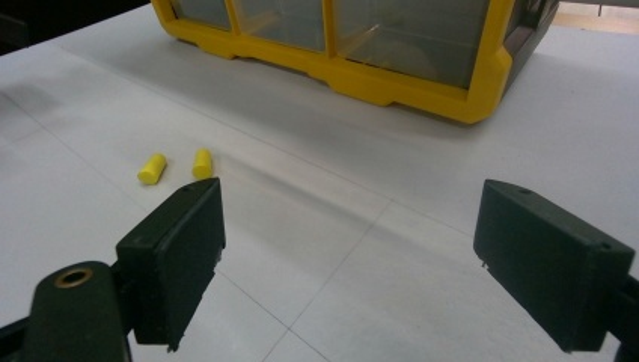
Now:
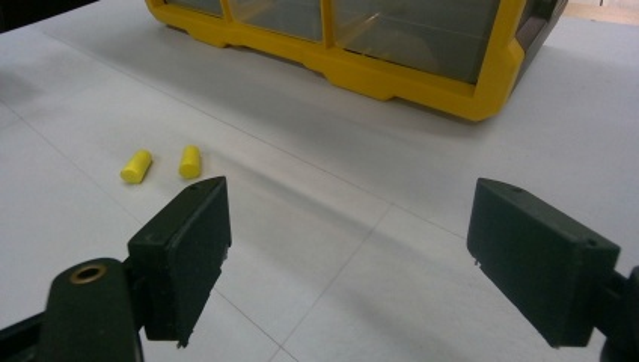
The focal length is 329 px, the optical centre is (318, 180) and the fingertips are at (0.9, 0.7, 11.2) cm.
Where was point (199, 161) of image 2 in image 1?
[210, 163]
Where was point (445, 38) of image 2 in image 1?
[439, 47]
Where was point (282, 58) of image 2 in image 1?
[287, 68]
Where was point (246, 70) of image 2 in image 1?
[253, 79]
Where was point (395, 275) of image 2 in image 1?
[394, 264]
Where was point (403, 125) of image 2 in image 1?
[402, 129]
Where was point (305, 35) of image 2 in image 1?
[309, 46]
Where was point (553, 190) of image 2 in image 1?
[545, 187]
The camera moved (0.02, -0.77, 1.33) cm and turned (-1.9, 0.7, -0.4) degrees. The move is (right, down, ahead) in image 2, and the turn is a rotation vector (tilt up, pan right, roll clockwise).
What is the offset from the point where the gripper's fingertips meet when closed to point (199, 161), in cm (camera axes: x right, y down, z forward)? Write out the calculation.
Same point in image 1: (210, 163)
Lens distortion: small
With the camera's turn undone = (210, 163) rotated by (1.9, -0.7, 0.4) degrees = (205, 151)
Parallax in y = 151 - 161 = -10 px
Pixels from centre = 151 - 180 = -29 px
Depth = (focal length · move down - pixels from centre · move ahead) / parallax = (329 · (-0.77) - (-29) · 1.33) / (-10) = (-253.33 - (-38.57)) / (-10) = -214.76 / (-10) = 21.5 cm
Right of the camera = (x - centre x) · depth / focal length = (199 - 318) · 21.5 / 329 = -7.8 cm
Down from the camera = (y - centre y) · depth / focal length = (161 - 180) · 21.5 / 329 = -1.2 cm
Offset = (right, down, depth) - fingertips = (-7.8, -1.2, 21.5) - (0.9, 0.7, 11.2) = (-8.7, -1.9, 10.3) cm
Between the fingers? no
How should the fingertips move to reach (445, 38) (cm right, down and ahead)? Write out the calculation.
Same point in image 1: (439, 47)
Lens distortion: small
With the camera's turn undone = (439, 47) rotated by (1.9, -0.7, 0.4) degrees = (437, 36)
Parallax in x = 437 - 445 = -8 px, too small to triangulate
Depth ≈ 20.2 cm
Right of the camera = (x - centre x) · depth / focal length = (445 - 318) · 20.2 / 329 = 7.8 cm
Down from the camera = (y - centre y) · depth / focal length = (38 - 180) · 20.2 / 329 = -8.7 cm
Offset = (right, down, depth) - fingertips = (7.8, -8.7, 20.2) - (0.9, 0.7, 11.2) = (6.9, -9.4, 9.0) cm
Between the fingers? no
